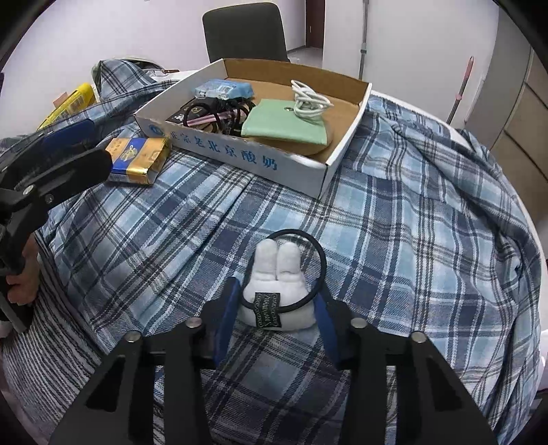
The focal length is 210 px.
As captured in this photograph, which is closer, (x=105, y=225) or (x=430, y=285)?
(x=430, y=285)

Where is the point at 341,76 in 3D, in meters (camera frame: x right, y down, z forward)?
(0.089, -0.199, 0.212)

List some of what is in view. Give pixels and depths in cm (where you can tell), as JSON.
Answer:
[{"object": "cardboard box", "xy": [240, 154], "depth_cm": 16.4}, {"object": "white bunny hair tie", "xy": [276, 284]}, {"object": "plaid cloth", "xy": [394, 219], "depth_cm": 15.0}]

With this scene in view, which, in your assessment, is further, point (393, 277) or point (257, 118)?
point (257, 118)

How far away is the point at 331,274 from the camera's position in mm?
135

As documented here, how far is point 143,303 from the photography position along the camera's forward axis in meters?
0.125

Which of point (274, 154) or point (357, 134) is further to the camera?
point (357, 134)

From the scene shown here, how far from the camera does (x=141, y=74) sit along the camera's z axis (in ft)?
0.744

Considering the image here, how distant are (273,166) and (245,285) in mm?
90

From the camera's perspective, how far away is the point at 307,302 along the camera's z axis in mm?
107

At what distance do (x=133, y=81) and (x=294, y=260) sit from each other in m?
0.370

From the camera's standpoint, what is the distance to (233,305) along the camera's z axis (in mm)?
99

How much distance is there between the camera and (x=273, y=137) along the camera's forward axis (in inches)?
6.31

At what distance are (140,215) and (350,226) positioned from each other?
0.599ft

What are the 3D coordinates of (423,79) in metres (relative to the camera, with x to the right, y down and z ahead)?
(0.827, -0.824, 0.708)

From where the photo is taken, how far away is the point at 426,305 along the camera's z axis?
0.382 feet

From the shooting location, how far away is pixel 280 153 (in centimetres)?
14.0

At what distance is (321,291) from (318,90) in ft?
0.884
